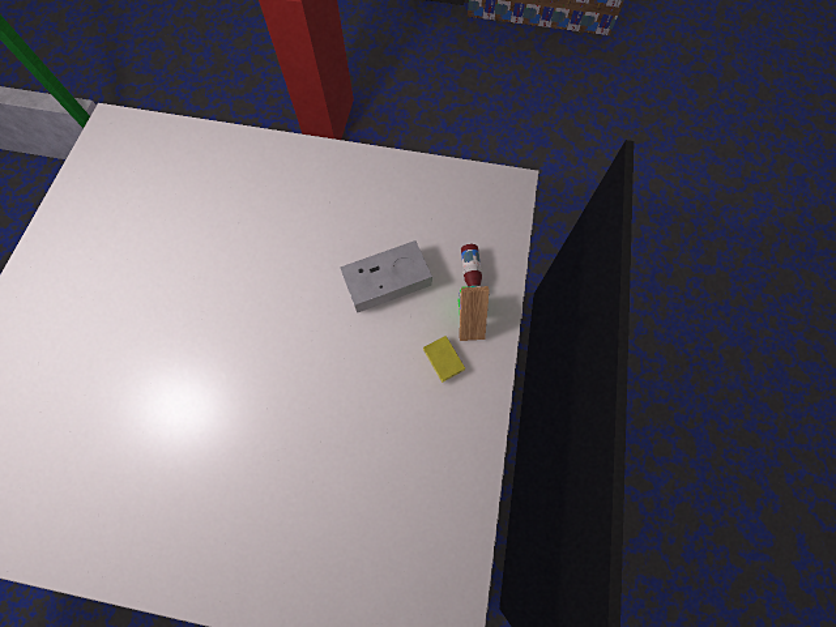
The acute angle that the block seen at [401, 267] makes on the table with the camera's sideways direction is 22 degrees.
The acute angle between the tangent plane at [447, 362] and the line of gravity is 90 degrees.
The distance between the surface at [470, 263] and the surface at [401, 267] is 6.6 inches.
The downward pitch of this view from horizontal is 69 degrees.
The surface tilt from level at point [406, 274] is 6 degrees.
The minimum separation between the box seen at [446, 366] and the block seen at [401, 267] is 5.4 inches.
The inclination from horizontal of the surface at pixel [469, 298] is 60 degrees.
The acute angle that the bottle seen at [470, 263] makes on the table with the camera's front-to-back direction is 4 degrees.
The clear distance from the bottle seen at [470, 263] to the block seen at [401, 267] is 3.1 inches.
